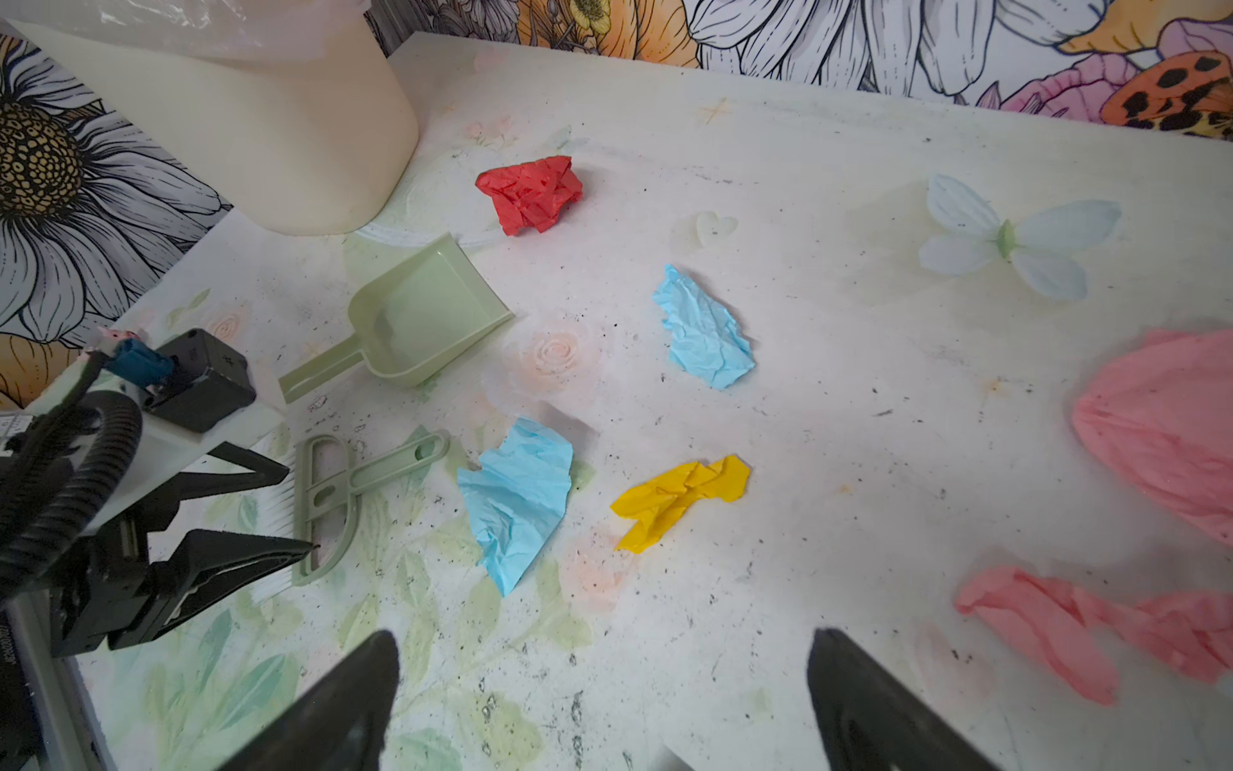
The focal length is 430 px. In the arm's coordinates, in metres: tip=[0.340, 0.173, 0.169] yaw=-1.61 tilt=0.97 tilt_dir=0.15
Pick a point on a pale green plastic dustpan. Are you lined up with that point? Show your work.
Pale green plastic dustpan: at (428, 320)
Going straight down, the gripper lands at: (676, 649)
Error right in the image ≈ -0.198 m
Error up in the image ≈ 0.239 m
Image right, in the arm's axes = (cos(yaw), sin(yaw)) = (cos(-1.61), sin(-1.61)) = (-0.039, -0.999)
Image up, in the arm's axes = (-sin(yaw), cos(yaw)) = (0.999, -0.039)
Move = error right × image right + error up × image up = -0.198 × (-0.039, -0.999) + 0.239 × (0.999, -0.039) = (0.246, 0.188) m
Target = tip + move = (0.340, 0.173) + (0.246, 0.188) = (0.586, 0.361) m
Distance to move = √(0.246² + 0.188²) = 0.310 m
Lined up (within 0.02 m)? 0.310 ≥ 0.02, so no
